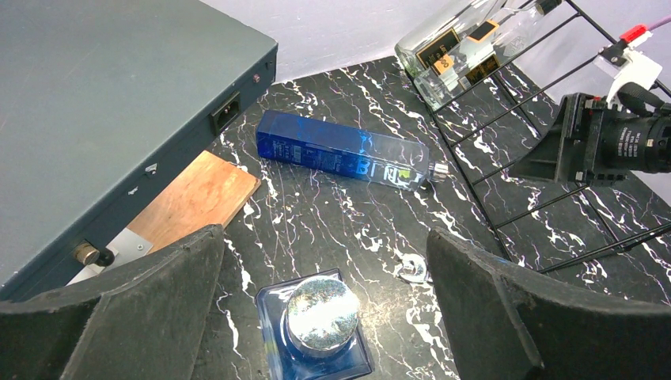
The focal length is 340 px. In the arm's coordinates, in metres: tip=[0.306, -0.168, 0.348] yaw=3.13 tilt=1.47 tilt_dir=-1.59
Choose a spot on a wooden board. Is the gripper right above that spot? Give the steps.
Wooden board: at (198, 198)
Going straight down, the gripper lands at: (301, 356)
Error right in the image ≈ -0.165 m
Error up in the image ≈ 0.214 m
Image right, in the arm's axes = (cos(yaw), sin(yaw)) = (cos(3.13), sin(3.13)) = (-1.000, 0.012)
Image up, in the arm's axes = (-sin(yaw), cos(yaw)) = (-0.012, -1.000)
Move = error right × image right + error up × image up = -0.165 × (-1.000, 0.012) + 0.214 × (-0.012, -1.000) = (0.162, -0.216) m
Target = tip + move = (0.306, -0.168) + (0.162, -0.216) = (0.468, -0.384) m
Distance to move = √(0.162² + (-0.216)²) = 0.270 m
Lined up (within 0.02 m)? 0.270 ≥ 0.02, so no
